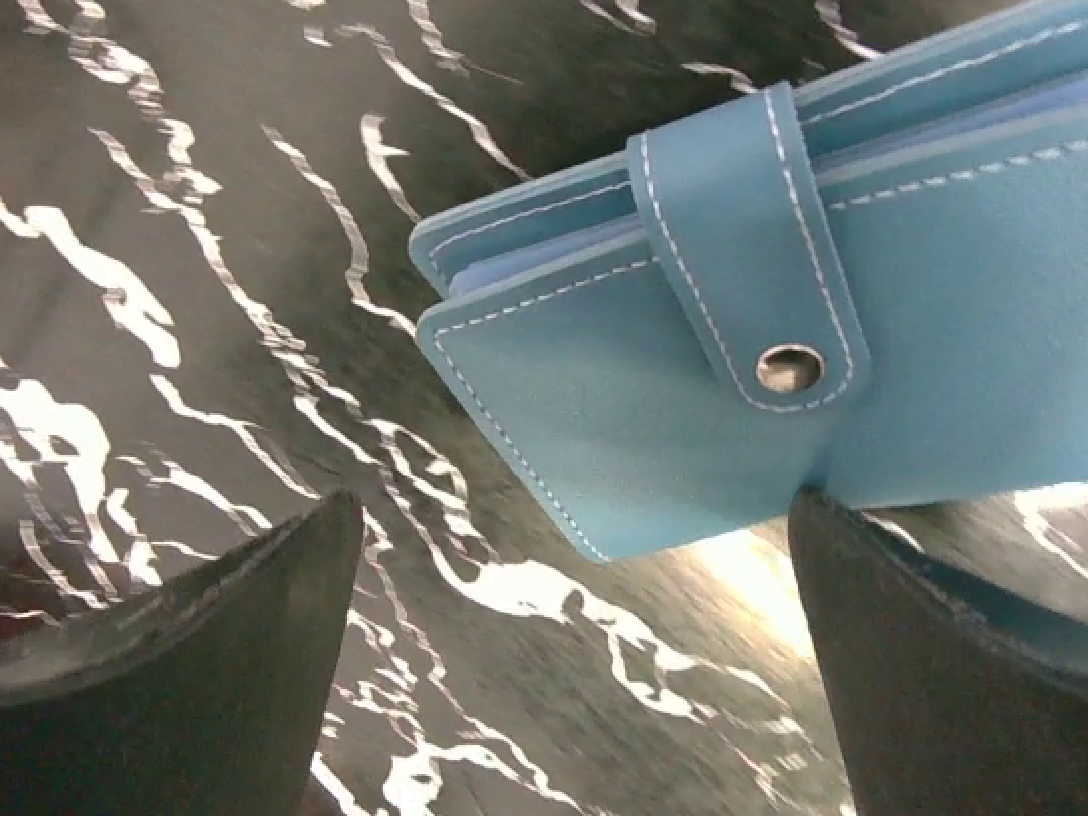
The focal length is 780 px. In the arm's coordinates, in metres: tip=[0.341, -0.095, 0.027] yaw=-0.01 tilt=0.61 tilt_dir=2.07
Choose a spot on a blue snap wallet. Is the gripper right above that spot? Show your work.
Blue snap wallet: pixel (874, 300)
Spot straight below the gripper: (574, 449)
Error right in the image ≈ 0.050 m
Error up in the image ≈ 0.038 m
Image right, in the arm's axes = (cos(yaw), sin(yaw)) = (cos(-0.01), sin(-0.01)) = (1.000, -0.010)
Image up, in the arm's axes = (-sin(yaw), cos(yaw)) = (0.010, 1.000)
Move = error right * image right + error up * image up = 0.050 * (1.000, -0.010) + 0.038 * (0.010, 1.000) = (0.050, 0.037) m
Target = tip + move = (0.341, -0.095) + (0.050, 0.037) = (0.391, -0.058) m
Length of the move = sqrt(0.050^2 + 0.037^2) = 0.062 m
Lined up (within 0.02 m)? 0.062 >= 0.02, so no
